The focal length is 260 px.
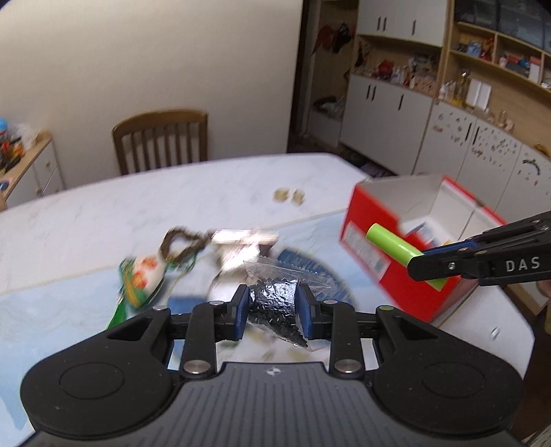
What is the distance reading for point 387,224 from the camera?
0.322 metres

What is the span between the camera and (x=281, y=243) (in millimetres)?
417

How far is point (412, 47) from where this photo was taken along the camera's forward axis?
1707 mm

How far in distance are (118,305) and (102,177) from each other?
1.084 meters

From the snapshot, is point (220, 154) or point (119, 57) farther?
point (220, 154)

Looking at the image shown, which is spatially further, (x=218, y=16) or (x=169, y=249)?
(x=218, y=16)

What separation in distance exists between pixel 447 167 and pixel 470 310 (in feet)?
5.929

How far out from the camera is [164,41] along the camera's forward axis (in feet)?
2.774

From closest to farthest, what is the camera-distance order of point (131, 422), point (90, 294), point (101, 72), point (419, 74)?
point (131, 422)
point (90, 294)
point (101, 72)
point (419, 74)

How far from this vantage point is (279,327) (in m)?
0.137

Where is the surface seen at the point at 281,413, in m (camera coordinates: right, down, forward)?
(0.002, 0.039, 0.045)

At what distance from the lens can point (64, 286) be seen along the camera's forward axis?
28.7 cm

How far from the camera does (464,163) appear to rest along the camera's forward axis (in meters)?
1.508

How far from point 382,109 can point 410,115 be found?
0.321 meters

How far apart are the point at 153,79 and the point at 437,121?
1.967 metres

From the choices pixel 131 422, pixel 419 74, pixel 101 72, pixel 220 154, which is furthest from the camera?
pixel 419 74

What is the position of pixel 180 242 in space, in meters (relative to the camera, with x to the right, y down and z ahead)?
(-0.148, 0.021, 0.393)

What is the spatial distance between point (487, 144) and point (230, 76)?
174.8cm

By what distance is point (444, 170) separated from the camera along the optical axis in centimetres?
168.8

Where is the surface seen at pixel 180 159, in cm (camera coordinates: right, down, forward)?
(-45.2, -34.0, 117.6)

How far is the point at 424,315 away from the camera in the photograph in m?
0.278

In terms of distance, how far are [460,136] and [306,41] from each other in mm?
2150

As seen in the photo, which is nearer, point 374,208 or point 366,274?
point 374,208
